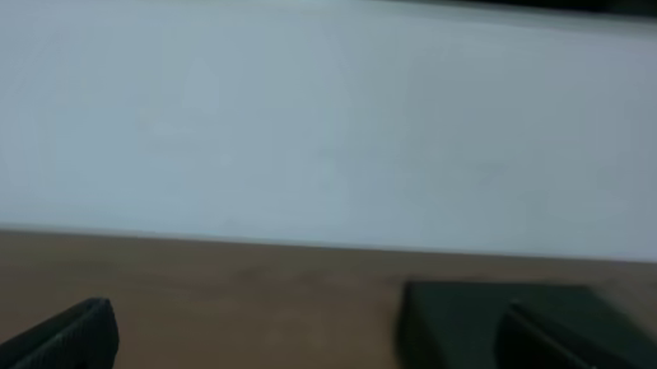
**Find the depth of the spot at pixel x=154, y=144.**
0.61m

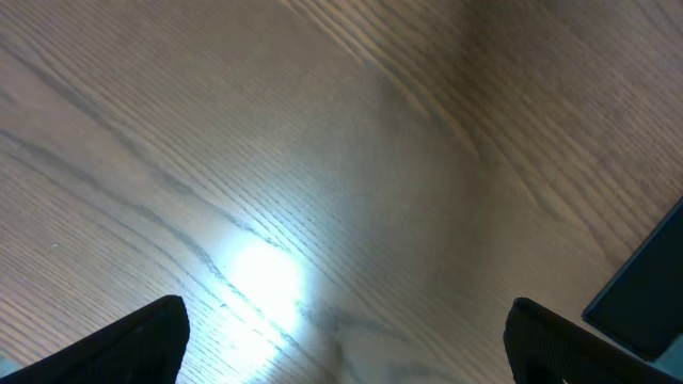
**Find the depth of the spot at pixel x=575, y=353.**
0.07m

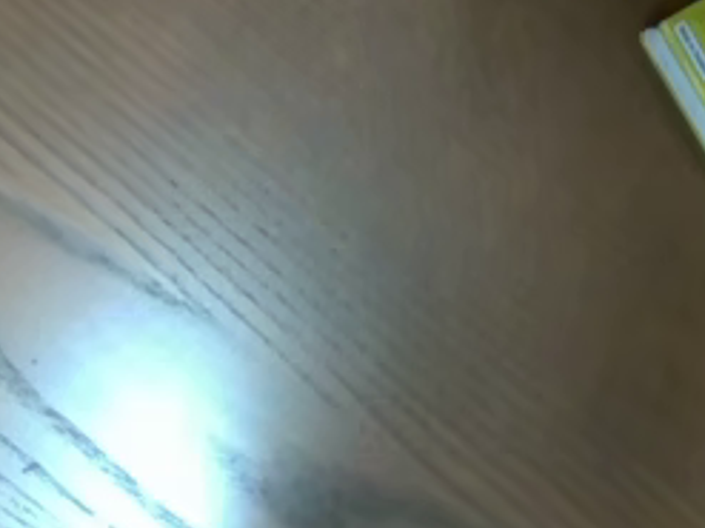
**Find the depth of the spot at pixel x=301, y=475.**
0.34m

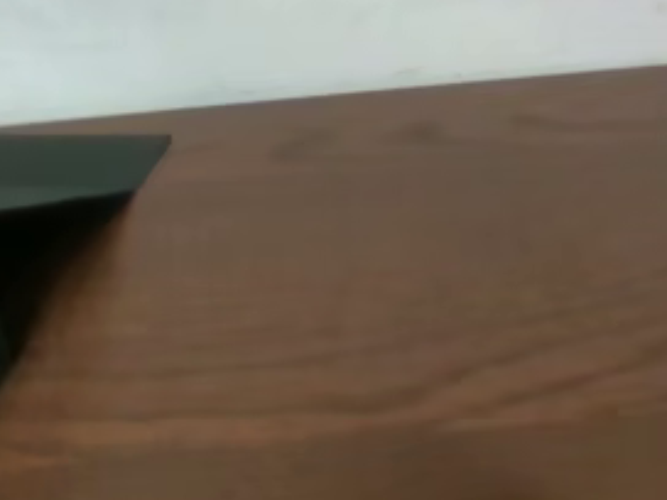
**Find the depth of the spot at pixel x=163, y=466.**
0.31m

